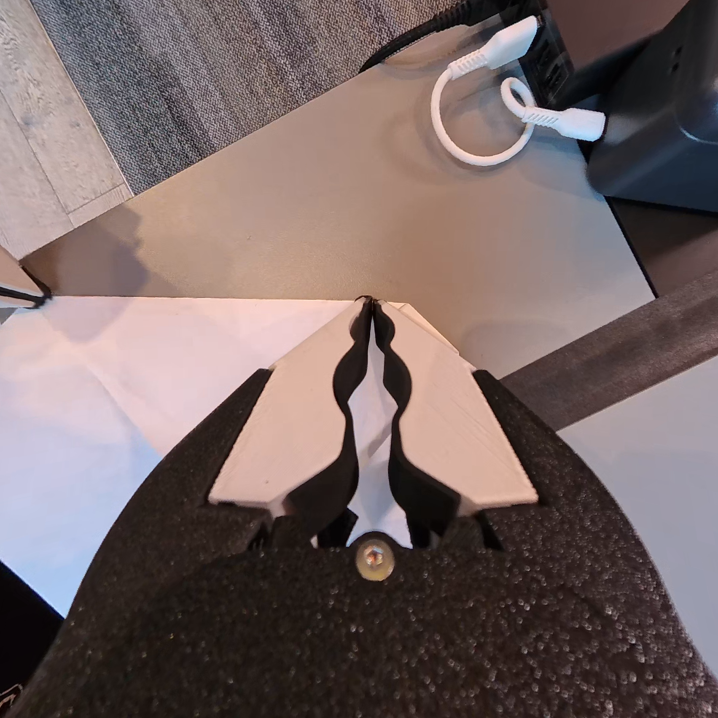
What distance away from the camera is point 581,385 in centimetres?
14.8

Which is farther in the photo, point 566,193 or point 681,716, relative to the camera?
point 566,193

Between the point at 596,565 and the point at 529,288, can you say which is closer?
the point at 596,565

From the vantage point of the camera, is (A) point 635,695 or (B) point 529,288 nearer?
(A) point 635,695

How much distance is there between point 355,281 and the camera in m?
0.15

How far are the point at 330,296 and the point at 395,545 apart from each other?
11.5 cm

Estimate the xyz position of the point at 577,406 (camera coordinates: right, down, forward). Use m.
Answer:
(0.099, 0.021, 0.149)

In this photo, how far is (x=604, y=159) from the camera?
0.12 m

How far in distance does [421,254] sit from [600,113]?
8.8 centimetres

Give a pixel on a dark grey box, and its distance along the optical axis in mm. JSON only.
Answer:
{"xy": [692, 112], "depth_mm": 89}

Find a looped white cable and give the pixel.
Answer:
[439,120]

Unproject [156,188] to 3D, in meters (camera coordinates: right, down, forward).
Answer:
(-0.092, -0.078, 0.156)

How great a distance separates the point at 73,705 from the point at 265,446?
0.136 feet

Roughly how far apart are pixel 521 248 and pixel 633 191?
0.04 meters

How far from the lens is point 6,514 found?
0.17 meters

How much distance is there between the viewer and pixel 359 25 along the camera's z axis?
0.78 m

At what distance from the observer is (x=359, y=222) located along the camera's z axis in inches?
5.89

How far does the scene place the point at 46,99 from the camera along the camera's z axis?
0.84 metres

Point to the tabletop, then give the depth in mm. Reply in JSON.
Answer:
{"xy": [320, 208], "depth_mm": 151}

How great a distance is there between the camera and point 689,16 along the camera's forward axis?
0.297 ft
